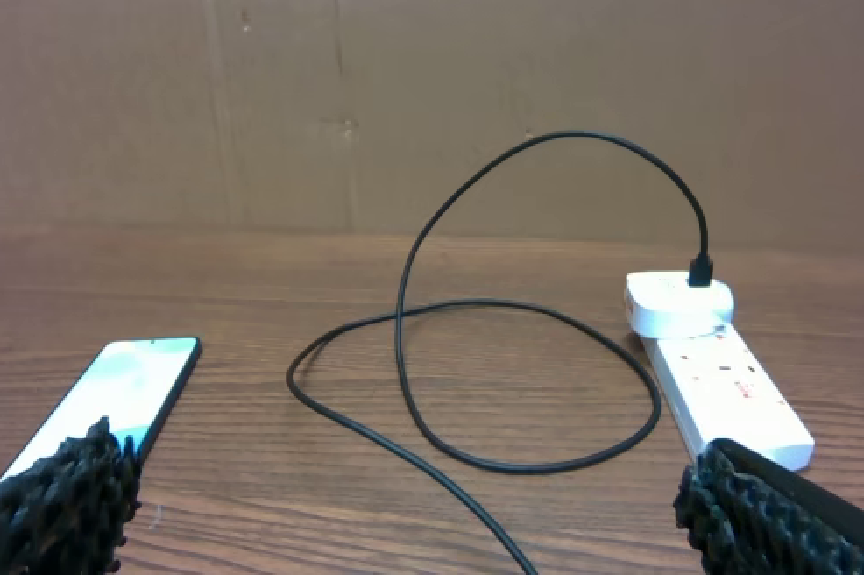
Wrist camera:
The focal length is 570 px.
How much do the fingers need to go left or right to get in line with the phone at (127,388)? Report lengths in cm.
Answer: Left by 20.8 cm
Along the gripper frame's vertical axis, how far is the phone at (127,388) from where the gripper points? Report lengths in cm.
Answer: Down by 17.5 cm
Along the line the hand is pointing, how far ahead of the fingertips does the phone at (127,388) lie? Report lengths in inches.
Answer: Roughly 9.7 in
